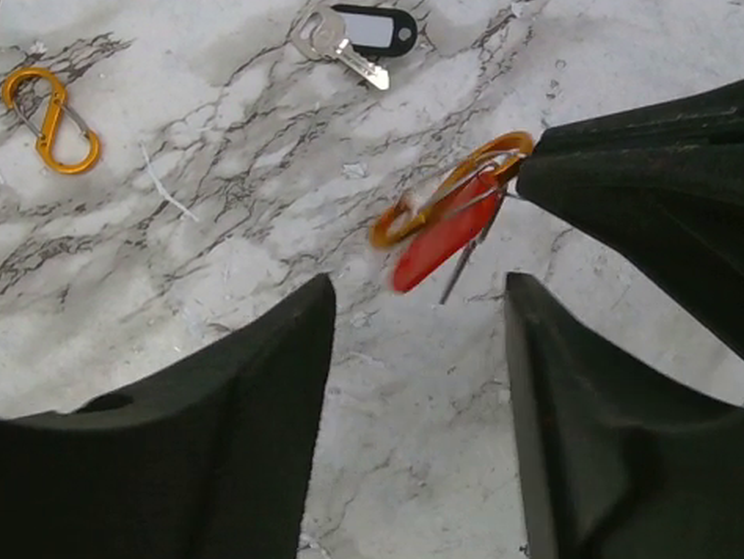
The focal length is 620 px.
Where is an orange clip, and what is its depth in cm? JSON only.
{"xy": [58, 107], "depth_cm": 25.9}
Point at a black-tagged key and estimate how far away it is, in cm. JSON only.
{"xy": [379, 30], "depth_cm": 28.7}
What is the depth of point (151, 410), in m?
0.07
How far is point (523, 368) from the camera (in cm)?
11.3
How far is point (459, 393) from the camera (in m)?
0.28
